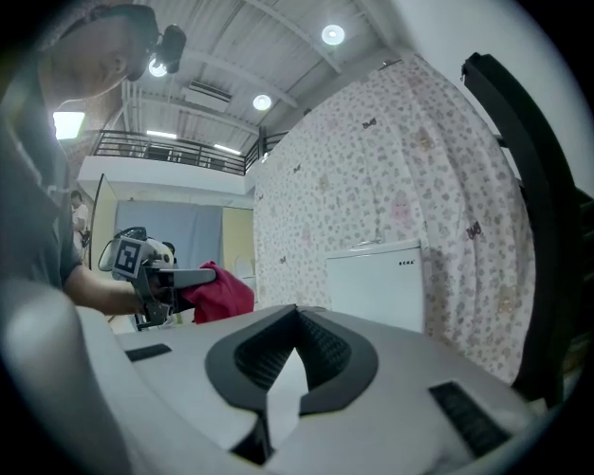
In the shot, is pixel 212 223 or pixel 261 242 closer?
pixel 261 242

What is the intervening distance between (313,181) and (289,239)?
0.471 metres

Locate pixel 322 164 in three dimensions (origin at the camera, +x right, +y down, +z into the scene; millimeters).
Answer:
(166, -482, 872)

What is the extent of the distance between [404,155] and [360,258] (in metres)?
0.549

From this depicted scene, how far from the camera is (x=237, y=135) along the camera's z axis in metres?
4.073

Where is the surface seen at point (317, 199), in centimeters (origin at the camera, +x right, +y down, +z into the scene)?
(13.3, -24.8, 90.9)

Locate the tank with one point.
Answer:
(380, 283)

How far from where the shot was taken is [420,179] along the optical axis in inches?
19.24

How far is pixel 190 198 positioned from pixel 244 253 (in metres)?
1.918

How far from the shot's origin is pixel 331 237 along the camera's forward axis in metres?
0.832

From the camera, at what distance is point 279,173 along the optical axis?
1.226 meters

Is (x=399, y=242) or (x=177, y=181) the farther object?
(x=177, y=181)

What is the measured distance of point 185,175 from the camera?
265.6cm

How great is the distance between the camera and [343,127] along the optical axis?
2.429 feet

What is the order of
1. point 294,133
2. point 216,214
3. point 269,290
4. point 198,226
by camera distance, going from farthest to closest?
point 216,214, point 198,226, point 269,290, point 294,133

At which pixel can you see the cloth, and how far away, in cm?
[221, 292], 22.8 cm

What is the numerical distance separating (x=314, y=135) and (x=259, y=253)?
3.963 feet

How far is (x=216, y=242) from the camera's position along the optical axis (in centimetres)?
240.6

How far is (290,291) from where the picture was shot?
1.112 meters
